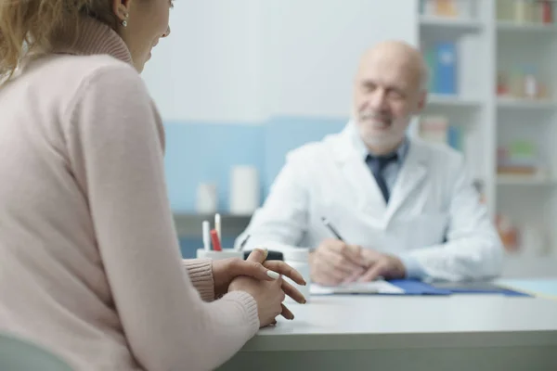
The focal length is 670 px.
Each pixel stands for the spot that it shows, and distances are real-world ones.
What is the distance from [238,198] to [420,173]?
4.23 feet

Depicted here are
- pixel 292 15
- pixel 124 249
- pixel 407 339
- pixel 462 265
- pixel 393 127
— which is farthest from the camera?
pixel 292 15

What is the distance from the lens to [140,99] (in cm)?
78

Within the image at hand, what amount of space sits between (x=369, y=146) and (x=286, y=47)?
3.37 feet

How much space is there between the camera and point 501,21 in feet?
12.7

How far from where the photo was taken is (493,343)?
1074 mm

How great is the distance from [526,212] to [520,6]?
1227mm

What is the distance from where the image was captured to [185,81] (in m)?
3.62

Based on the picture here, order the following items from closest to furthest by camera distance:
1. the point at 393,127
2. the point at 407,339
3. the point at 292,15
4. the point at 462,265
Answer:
1. the point at 407,339
2. the point at 462,265
3. the point at 393,127
4. the point at 292,15

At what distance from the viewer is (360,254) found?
5.90 ft

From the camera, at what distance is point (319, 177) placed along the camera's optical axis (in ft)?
7.76

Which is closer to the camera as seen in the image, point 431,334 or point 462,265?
point 431,334

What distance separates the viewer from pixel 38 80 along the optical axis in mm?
843

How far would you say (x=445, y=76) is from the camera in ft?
12.2

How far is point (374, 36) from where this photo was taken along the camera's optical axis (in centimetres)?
330

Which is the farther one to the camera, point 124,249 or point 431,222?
point 431,222

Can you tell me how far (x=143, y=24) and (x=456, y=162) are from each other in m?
1.72

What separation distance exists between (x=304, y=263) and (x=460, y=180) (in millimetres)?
1187

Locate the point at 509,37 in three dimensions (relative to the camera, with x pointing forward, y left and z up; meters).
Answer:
(4.07, -1.40, 0.90)

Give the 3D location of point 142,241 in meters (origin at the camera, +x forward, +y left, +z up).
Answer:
(0.76, 0.16, -0.06)

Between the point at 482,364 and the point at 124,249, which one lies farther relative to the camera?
the point at 482,364

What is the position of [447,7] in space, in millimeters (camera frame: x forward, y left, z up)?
(3727, -941, 988)

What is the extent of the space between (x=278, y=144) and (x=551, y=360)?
2323 mm
